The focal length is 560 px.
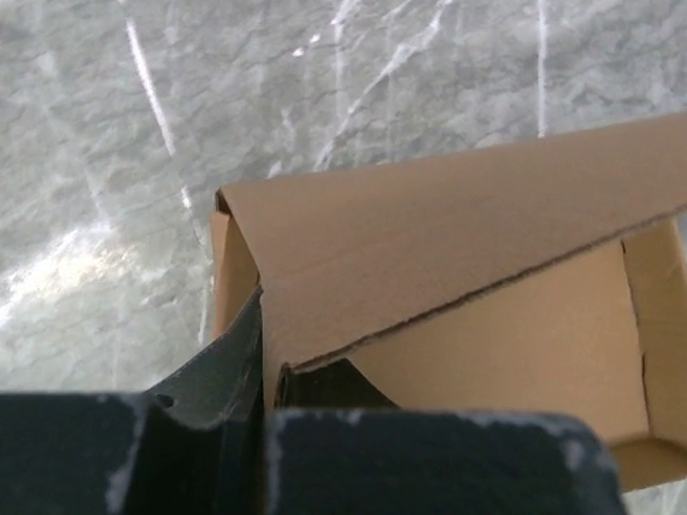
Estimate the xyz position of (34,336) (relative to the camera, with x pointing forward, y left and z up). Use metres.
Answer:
(0.219, 0.126, -0.032)

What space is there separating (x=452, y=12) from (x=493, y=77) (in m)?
0.038

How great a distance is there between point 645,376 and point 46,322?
0.276m

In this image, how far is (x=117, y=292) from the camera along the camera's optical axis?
228mm

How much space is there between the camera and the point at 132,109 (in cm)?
23.2

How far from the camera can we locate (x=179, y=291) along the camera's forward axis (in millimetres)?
234

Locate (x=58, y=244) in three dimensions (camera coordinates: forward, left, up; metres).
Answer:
(0.222, 0.118, 0.005)

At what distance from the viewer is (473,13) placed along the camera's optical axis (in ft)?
0.903

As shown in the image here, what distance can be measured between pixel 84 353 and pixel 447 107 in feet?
0.651

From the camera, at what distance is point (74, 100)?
0.226 metres

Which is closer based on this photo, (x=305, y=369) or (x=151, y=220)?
(x=305, y=369)

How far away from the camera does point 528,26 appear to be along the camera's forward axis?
11.14 inches

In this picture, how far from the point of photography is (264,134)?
0.808 ft

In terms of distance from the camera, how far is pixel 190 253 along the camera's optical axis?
0.236m

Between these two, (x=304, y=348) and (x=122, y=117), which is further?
(x=122, y=117)

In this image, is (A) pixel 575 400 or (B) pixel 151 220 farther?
(A) pixel 575 400

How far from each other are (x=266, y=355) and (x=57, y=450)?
0.215 feet
